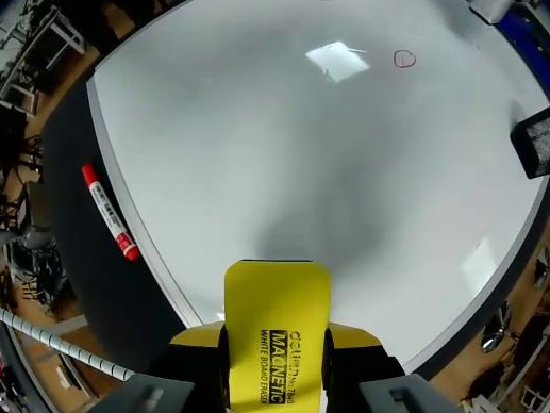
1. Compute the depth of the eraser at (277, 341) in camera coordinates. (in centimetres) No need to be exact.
About 8 cm.
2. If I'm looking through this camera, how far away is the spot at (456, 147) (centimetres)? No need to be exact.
About 17 cm.
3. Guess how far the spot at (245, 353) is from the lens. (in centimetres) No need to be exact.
About 8 cm.
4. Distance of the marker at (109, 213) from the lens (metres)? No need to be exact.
About 0.19 m.
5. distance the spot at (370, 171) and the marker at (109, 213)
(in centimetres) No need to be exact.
About 25 cm.
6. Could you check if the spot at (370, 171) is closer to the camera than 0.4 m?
Yes.
